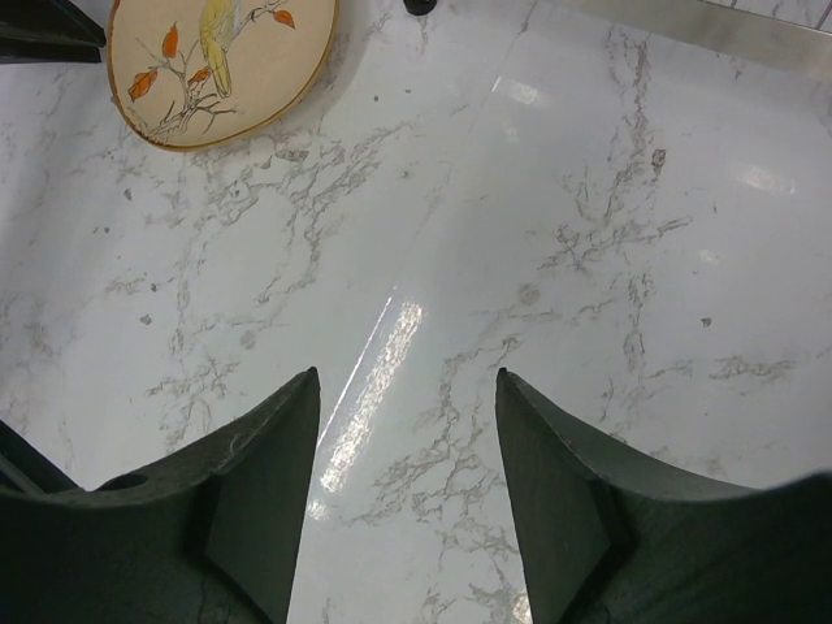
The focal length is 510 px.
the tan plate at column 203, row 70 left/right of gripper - left
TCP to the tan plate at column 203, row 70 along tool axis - 0.31 m
